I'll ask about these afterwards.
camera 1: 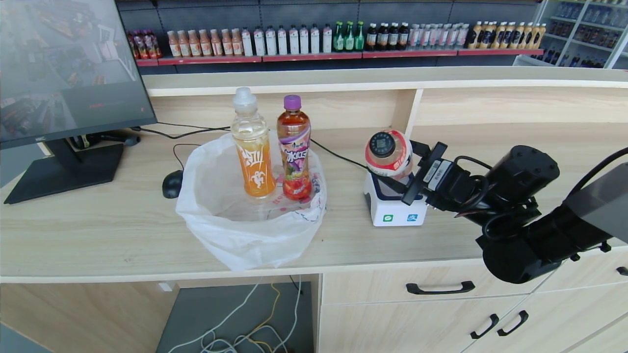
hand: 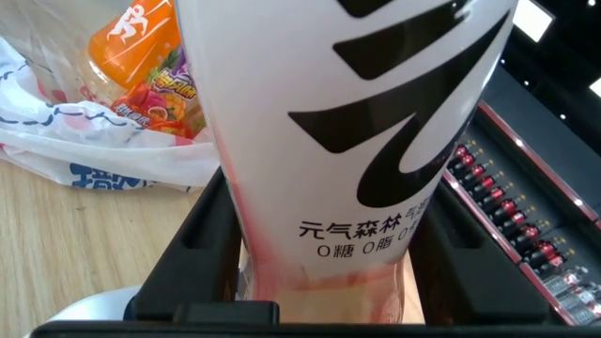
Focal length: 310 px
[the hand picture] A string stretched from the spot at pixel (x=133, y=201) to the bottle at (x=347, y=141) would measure 22.2cm.
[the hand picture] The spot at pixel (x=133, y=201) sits 23.1cm from the camera.
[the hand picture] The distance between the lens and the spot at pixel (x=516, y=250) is 160.3cm.
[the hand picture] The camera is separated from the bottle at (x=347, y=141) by 5.6cm.
